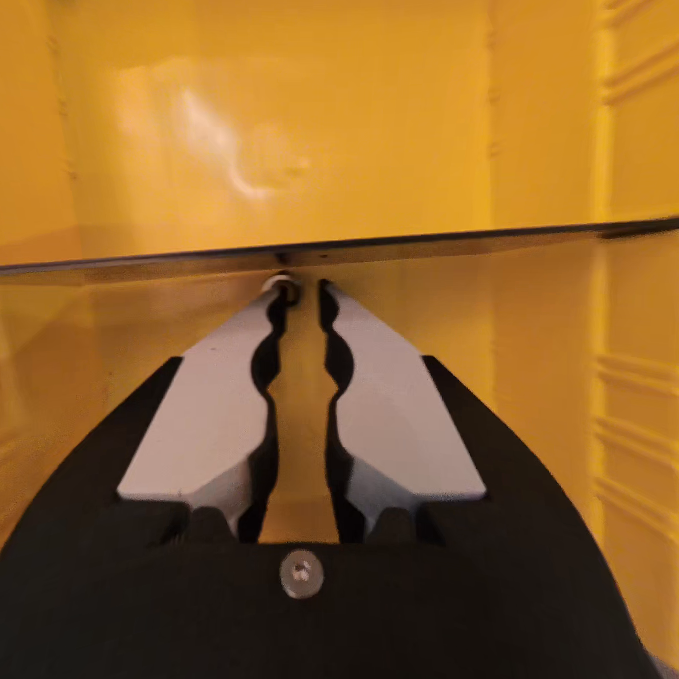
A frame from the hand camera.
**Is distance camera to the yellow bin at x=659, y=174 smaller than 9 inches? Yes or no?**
yes

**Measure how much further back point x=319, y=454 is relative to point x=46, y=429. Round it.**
3 inches

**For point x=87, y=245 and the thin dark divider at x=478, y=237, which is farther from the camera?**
point x=87, y=245

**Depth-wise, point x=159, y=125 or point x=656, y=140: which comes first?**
point x=656, y=140

